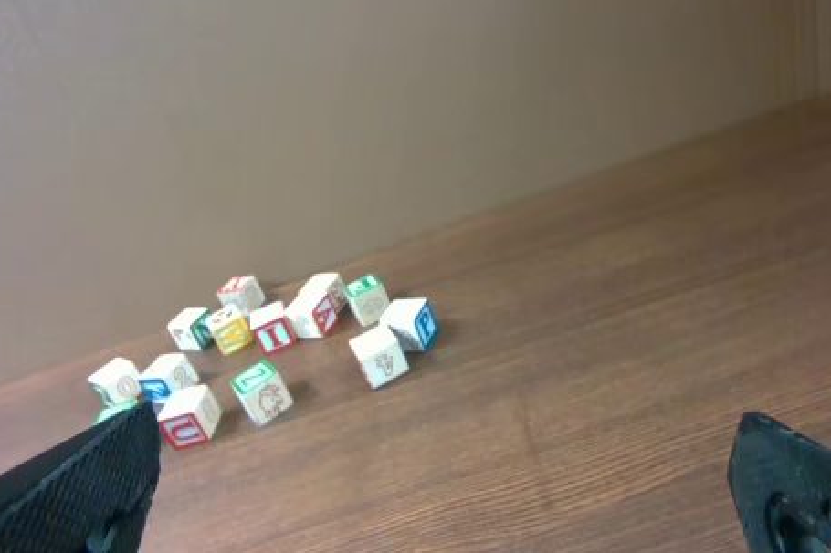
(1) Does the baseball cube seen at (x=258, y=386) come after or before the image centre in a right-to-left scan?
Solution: after
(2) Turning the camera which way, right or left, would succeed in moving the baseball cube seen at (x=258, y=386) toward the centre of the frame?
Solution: left
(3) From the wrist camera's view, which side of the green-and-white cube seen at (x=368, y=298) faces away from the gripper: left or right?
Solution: left
